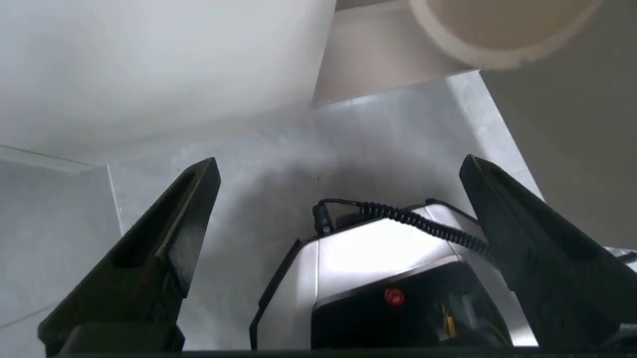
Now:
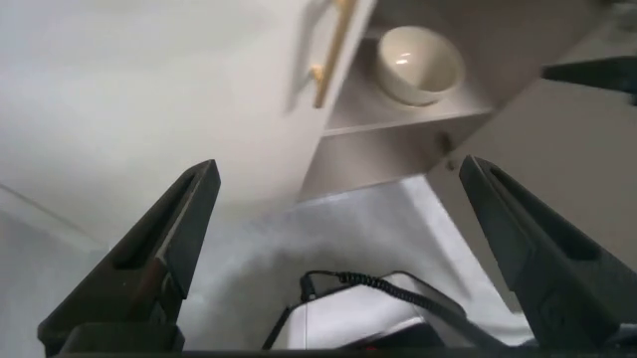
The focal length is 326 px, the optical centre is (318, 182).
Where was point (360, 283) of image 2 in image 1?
[386, 217]
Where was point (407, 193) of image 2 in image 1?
[454, 92]
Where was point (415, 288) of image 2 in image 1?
[454, 222]
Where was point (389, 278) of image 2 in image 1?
[422, 211]
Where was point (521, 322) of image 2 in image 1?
hidden
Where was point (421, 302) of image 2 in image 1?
[460, 239]
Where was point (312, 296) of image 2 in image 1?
[326, 230]
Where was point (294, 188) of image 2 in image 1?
[304, 93]
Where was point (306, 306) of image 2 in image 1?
[318, 243]
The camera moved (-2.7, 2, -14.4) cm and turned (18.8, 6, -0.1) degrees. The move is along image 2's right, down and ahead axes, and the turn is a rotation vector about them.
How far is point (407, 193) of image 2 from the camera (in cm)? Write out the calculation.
Same point in image 1: (454, 92)
Lens distortion: small
Corrected for the turn = (454, 92) rotated by (-18.8, -6, 0.1) degrees = (412, 203)
Disparity in y = 203 - 193 = 10 px
Pixels from centre = 203 - 182 = 21 px
Depth = (focal length * move down - pixels from centre * move ahead) / disparity = (326 * 2 - 21 * (-14.4)) / 10 = (652 - (-302.4)) / 10 = 954.4 / 10 = 95.4 cm
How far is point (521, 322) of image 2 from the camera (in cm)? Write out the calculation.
Same point in image 1: hidden, so can't triangulate
Depth by eye ~ 92.5 cm
